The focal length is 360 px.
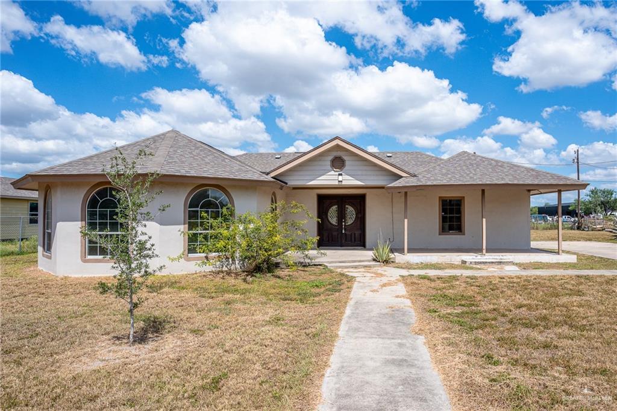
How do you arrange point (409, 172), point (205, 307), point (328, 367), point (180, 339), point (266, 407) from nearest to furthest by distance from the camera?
1. point (266, 407)
2. point (328, 367)
3. point (180, 339)
4. point (205, 307)
5. point (409, 172)

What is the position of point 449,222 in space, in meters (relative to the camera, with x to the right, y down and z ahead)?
(5.84, 0.71, 14.98)

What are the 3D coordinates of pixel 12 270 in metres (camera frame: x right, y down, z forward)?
(-9.32, 2.04, 11.43)

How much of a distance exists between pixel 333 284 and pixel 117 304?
4826 mm

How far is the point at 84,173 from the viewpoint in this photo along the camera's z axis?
32.4 ft

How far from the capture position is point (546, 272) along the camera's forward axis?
414 inches

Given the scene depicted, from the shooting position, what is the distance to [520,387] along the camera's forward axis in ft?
12.3

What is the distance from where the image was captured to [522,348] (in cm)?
484

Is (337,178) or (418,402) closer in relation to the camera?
(418,402)

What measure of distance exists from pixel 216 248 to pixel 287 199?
5.99 meters

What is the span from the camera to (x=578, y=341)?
5027mm

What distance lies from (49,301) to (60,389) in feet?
15.1

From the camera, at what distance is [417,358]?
454 centimetres

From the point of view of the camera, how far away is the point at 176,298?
25.2 ft

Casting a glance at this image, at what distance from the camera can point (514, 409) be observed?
3352 millimetres

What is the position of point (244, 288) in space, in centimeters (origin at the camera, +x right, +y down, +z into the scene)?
(-153, 200, 873)

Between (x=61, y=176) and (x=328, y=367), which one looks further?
(x=61, y=176)

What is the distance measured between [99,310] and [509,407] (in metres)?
6.75

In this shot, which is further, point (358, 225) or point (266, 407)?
point (358, 225)

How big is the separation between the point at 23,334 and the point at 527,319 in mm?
8022

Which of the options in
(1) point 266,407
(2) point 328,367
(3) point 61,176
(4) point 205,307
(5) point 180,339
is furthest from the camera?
(3) point 61,176

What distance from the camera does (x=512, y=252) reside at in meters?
13.5

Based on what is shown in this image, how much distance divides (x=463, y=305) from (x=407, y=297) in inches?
45.1
